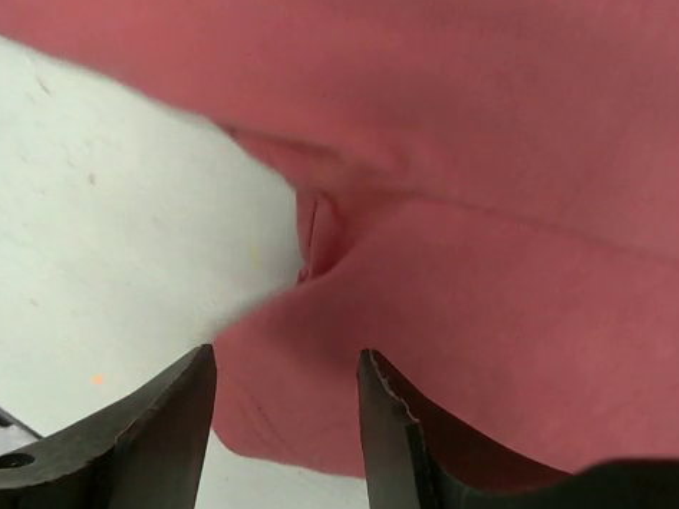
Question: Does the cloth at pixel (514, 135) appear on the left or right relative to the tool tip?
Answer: right

